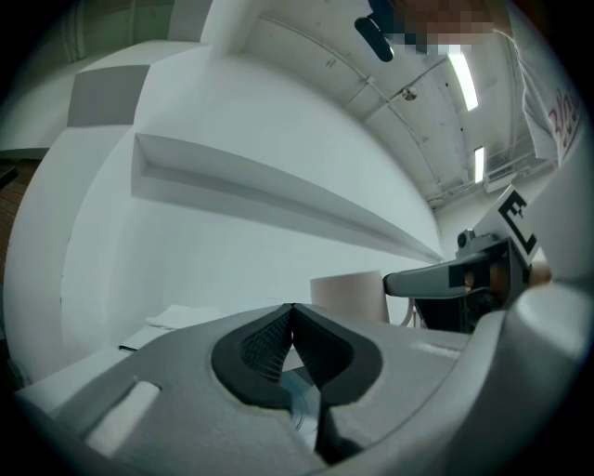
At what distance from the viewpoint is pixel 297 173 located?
0.52 metres

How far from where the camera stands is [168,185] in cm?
40.8

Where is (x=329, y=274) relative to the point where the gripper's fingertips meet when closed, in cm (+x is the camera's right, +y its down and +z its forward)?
(16.6, 14.1, 56.6)

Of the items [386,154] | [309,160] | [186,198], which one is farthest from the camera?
[386,154]

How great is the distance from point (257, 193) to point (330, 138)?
0.62 meters

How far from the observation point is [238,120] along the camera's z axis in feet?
1.50

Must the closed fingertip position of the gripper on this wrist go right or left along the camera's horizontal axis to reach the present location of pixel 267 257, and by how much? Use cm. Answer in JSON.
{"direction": "left", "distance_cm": 11.6}

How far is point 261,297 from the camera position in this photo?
484mm

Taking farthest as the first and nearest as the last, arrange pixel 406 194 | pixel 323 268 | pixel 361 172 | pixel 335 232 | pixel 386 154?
1. pixel 386 154
2. pixel 406 194
3. pixel 361 172
4. pixel 335 232
5. pixel 323 268

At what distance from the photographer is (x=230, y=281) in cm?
44.8

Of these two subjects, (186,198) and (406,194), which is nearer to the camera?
(186,198)

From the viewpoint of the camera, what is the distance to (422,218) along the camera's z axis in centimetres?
174.7

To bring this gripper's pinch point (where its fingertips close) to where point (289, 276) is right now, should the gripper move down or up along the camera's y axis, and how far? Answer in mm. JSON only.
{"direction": "down", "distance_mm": 115}

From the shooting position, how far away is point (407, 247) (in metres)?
1.37

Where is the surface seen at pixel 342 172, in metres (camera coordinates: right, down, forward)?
(0.254, -0.345, 0.701)

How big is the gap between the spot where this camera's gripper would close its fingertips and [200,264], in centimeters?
44.6

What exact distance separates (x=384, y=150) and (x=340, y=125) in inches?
46.24

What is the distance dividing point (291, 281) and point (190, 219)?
0.46 m

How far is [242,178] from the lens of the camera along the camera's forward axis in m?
0.53

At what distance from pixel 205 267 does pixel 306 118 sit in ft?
3.20

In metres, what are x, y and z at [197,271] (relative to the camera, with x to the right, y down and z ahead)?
(-0.324, 0.119, 0.401)

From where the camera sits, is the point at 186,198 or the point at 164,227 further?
the point at 186,198

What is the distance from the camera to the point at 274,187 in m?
0.58

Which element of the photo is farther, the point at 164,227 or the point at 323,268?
the point at 323,268

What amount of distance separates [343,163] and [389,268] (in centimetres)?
88.7

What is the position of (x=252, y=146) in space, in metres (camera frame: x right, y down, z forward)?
(-0.155, -0.328, 0.451)

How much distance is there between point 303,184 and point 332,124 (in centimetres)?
79.9
